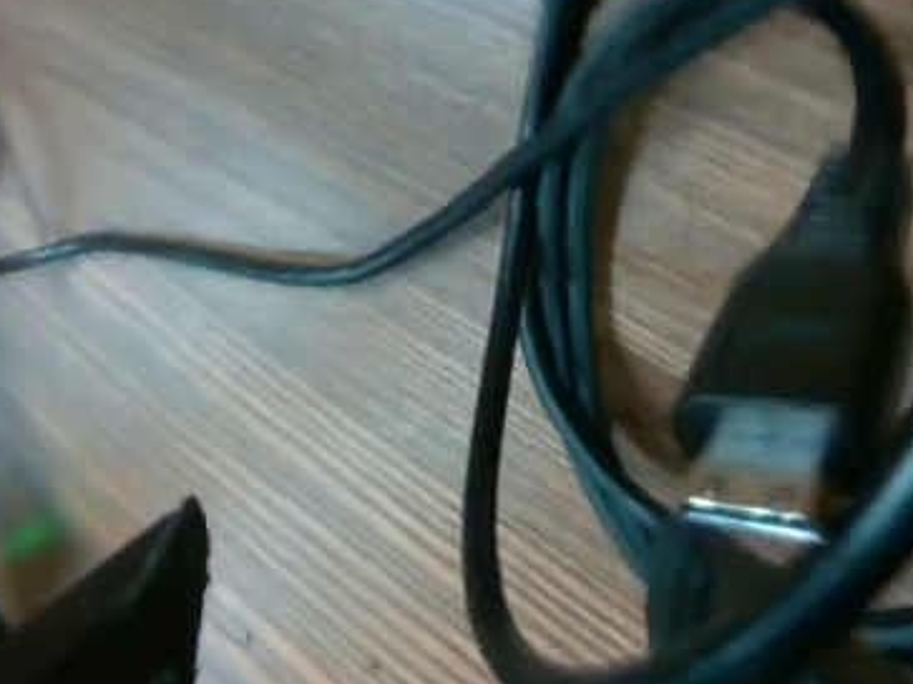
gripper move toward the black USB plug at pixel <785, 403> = right: 5 centimetres, then up: 0 centimetres, then forward: 3 centimetres
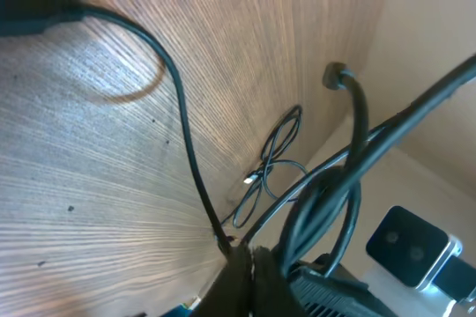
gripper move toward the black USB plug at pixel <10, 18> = left: 10 centimetres, then up: 7 centimetres, then forward: 6 centimetres
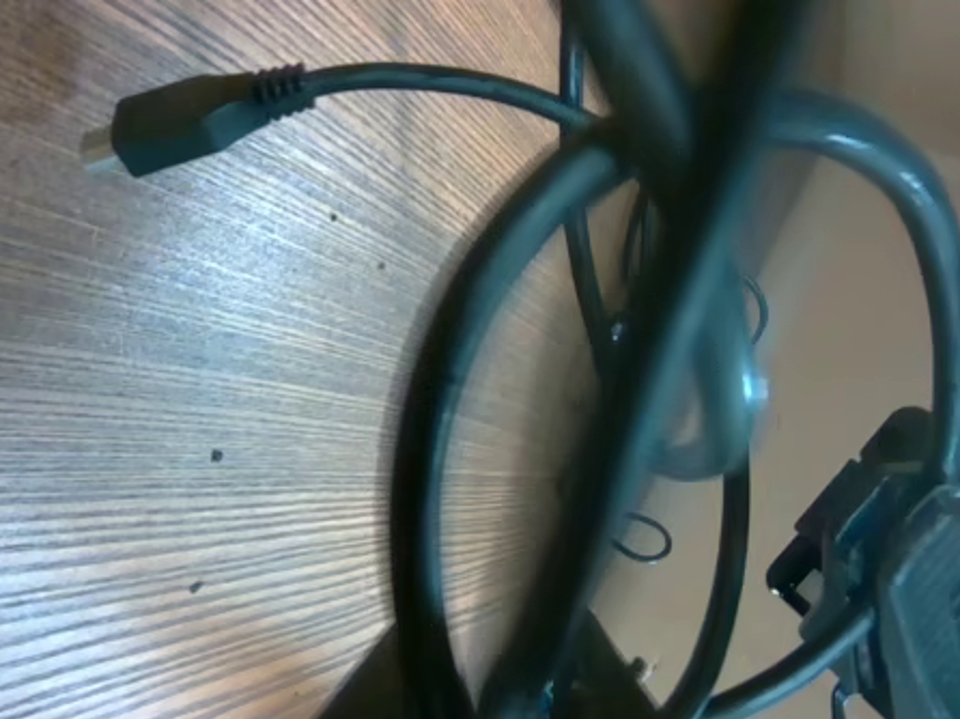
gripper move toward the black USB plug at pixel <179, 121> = left: 7 centimetres, then up: 6 centimetres, then forward: 10 centimetres
